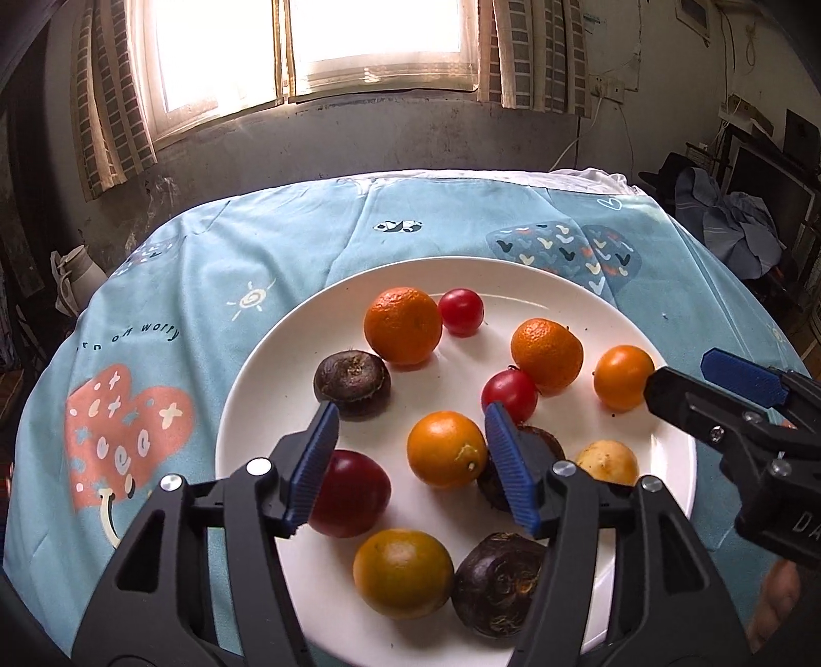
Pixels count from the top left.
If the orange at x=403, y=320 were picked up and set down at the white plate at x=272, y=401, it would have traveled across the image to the left.
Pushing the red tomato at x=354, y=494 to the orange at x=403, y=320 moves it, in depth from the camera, farther
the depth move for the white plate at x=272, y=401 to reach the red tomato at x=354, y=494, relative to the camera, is closer
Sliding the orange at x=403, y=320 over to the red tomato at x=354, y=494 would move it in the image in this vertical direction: down.
